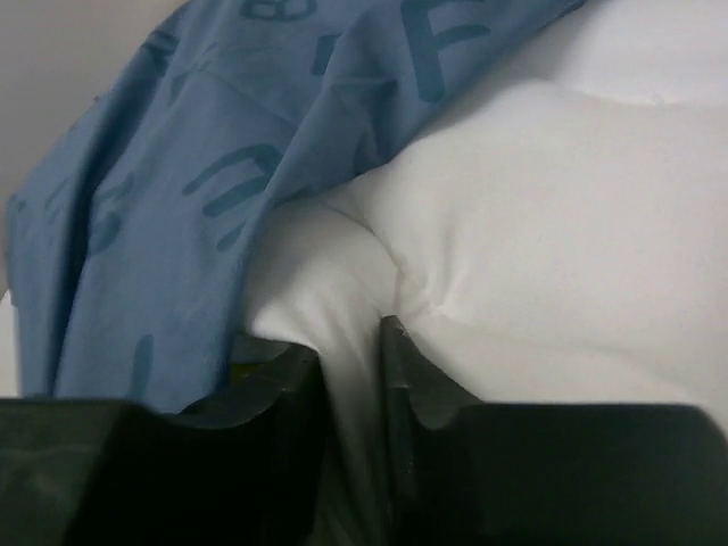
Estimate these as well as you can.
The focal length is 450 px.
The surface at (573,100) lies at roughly 14.3 cm from the camera.
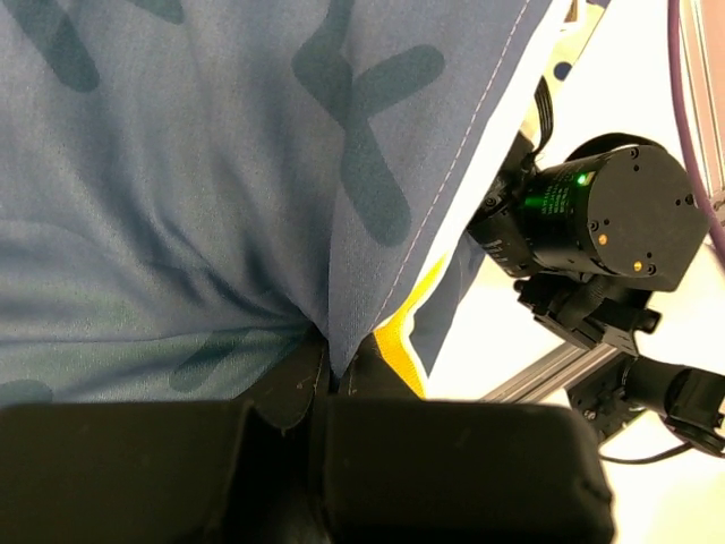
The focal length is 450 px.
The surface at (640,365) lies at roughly 52.9 cm from the camera.
